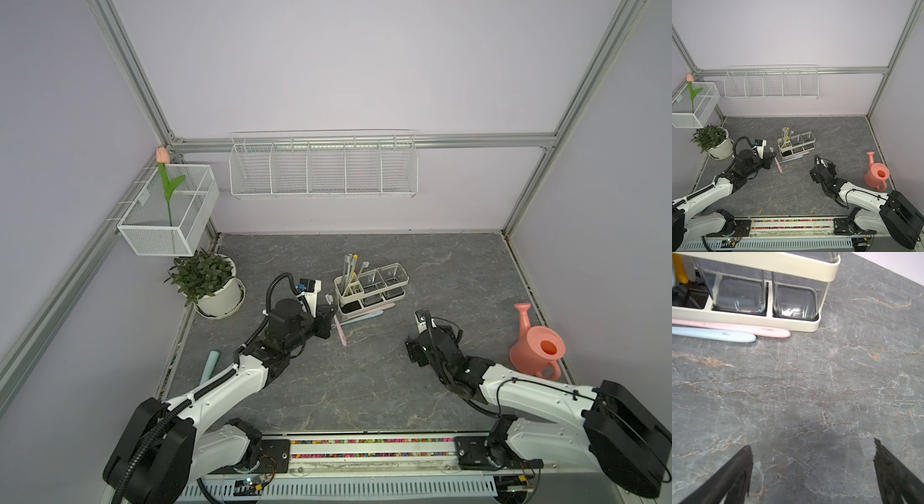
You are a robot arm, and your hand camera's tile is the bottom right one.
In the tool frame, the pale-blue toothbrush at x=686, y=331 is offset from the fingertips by 16.1 cm to the left, 5.4 cm up and 11.8 cm forward.
